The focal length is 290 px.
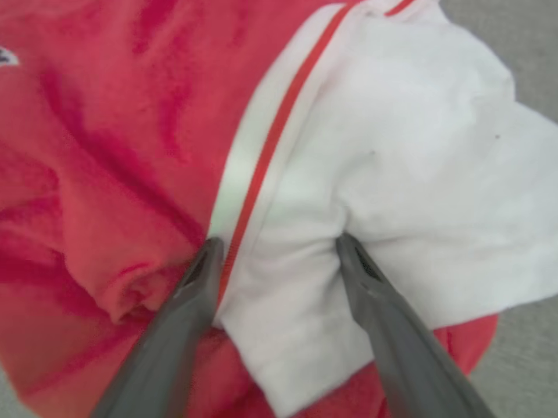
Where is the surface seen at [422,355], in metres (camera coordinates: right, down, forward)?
(0.030, 0.031, 0.060)

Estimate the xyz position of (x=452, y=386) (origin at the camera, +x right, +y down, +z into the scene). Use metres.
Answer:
(0.033, 0.034, 0.054)

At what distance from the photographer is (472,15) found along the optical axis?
13.4cm

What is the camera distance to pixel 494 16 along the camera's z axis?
134mm

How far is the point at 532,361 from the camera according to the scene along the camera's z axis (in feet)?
0.340

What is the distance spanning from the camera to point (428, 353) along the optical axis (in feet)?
0.197

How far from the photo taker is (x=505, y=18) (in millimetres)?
133

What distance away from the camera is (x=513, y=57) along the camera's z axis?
12.9 centimetres

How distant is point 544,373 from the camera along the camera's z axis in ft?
0.337

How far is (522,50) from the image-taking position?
130 mm
